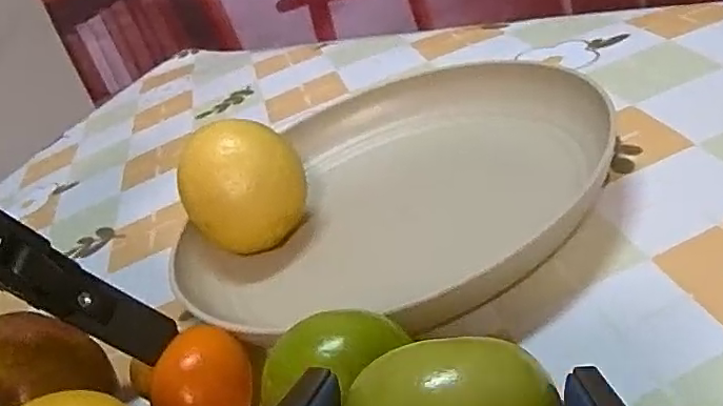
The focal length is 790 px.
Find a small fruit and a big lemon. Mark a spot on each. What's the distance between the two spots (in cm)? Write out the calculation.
Small fruit: pixel (339, 342), depth ≈ 20.9 cm
Big lemon: pixel (239, 171), depth ≈ 32.2 cm
Gap across the image ≈ 7.8 cm
Depth gap = 32.2 − 20.9 = 11.3 cm
Straight-line distance = √(gap across the image² + depth gap²) = √(7.8² + 11.3²) = 13.7 cm
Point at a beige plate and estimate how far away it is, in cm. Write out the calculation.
Pixel: (444, 181)
Opposite edges: (193, 311), (609, 103)
Size in pixels = √((609 − 193)² + (311 − 103)²) = 465 px
Actual size ≈ 18.6 cm
Depth = focal length × actual size ÷ size in pixels = 790 × 18.6 ÷ 465 = 31.6 cm
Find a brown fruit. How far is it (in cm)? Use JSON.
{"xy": [17, 357], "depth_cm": 23.6}
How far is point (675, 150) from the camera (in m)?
0.319
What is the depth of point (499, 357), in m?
0.134
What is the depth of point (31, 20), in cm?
114.7
